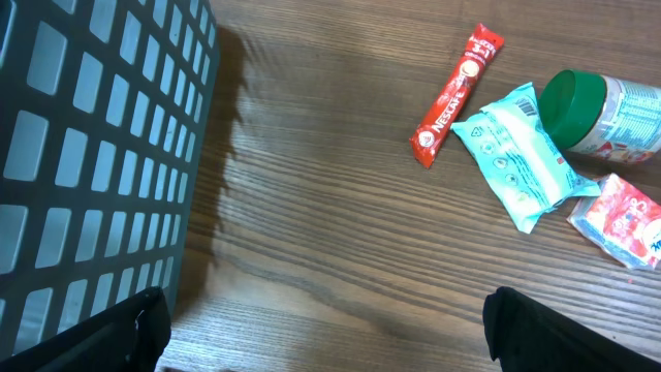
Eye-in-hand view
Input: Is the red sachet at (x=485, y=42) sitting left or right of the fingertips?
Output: right
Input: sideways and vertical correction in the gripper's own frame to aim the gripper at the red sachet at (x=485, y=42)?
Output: 155mm right / 55mm up
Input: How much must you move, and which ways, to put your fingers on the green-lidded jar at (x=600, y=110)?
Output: 216mm right / 10mm up / 195mm forward
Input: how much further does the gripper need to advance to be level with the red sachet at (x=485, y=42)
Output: 292mm
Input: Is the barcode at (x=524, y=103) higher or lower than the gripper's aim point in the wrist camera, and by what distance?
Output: 7mm up
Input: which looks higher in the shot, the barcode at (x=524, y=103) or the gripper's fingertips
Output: the barcode at (x=524, y=103)
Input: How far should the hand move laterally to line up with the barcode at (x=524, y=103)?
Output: 175mm right
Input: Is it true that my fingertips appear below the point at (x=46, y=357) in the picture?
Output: no
